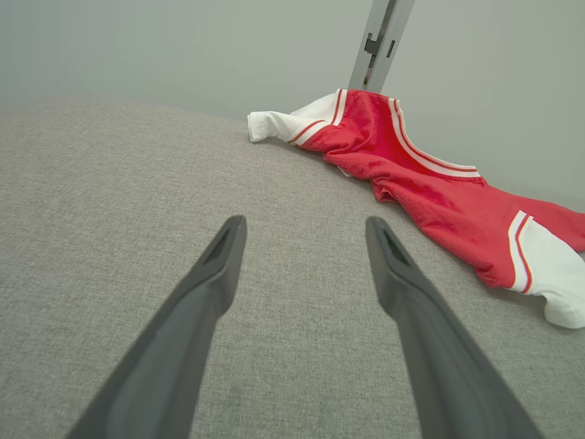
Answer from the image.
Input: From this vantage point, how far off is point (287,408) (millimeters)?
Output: 159 mm.
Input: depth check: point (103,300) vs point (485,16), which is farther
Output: Point (485,16).
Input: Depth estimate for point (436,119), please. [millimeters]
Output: 723 mm.
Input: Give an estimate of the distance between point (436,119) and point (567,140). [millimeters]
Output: 386 mm.
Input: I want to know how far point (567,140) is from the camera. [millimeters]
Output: 756 mm.
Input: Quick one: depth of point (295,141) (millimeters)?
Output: 363 mm.
